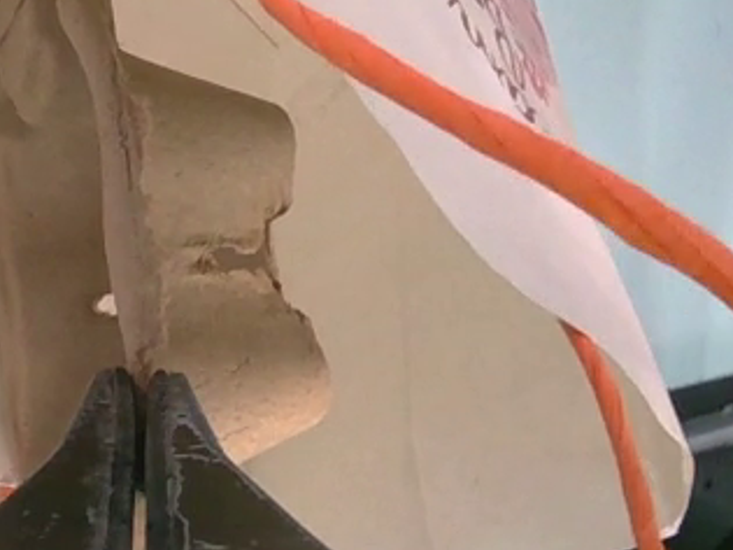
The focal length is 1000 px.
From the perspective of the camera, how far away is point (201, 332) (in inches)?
6.27

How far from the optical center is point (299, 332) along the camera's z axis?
0.580 feet

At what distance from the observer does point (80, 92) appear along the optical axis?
15.4cm

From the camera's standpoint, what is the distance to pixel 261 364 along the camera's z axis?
0.17m

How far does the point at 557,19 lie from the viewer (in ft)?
1.74

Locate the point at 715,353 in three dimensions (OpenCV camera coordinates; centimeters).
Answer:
(20.1, 4.6, 64.7)

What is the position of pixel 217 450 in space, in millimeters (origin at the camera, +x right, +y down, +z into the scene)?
(-16, 19, 109)

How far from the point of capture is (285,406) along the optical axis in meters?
0.17

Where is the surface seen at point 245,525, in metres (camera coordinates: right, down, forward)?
(-0.011, 0.022, 0.088)

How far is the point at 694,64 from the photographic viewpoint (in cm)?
59.4

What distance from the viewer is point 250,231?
0.574ft

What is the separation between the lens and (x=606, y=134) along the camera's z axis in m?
0.56

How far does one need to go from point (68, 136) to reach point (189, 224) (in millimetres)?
24
